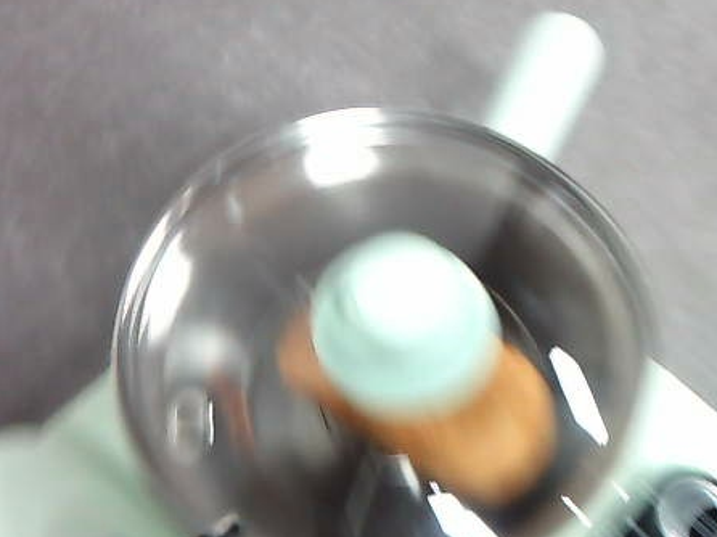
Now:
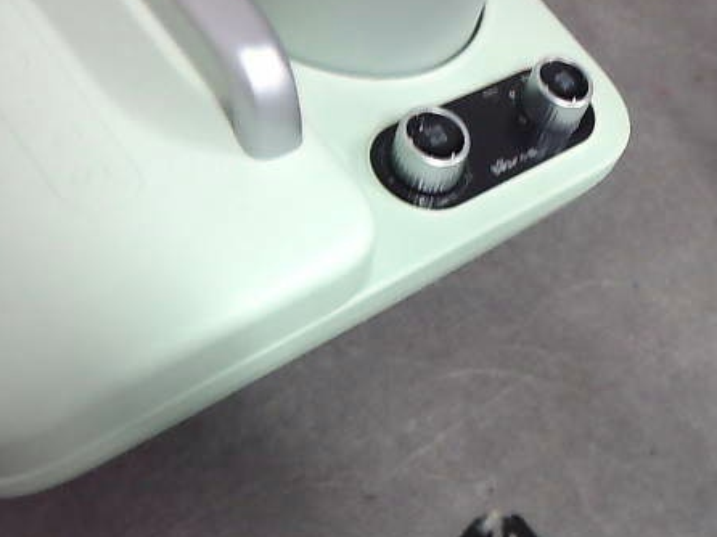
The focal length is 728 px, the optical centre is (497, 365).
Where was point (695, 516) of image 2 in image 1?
out of view
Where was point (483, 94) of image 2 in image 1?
out of view
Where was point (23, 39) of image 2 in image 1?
out of view
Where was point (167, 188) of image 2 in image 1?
out of view
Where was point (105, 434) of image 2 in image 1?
out of view
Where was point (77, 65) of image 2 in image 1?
out of view
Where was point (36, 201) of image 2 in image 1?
out of view
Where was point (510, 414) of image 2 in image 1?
out of view
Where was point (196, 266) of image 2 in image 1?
out of view
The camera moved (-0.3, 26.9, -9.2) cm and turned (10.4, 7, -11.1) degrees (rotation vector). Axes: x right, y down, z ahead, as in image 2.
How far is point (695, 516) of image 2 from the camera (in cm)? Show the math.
In image 1: out of view, so can't triangulate
Estimated depth ≈ 37.2 cm
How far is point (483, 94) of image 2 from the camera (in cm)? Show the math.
In image 1: out of view, so can't triangulate
Estimated depth ≈ 36.6 cm
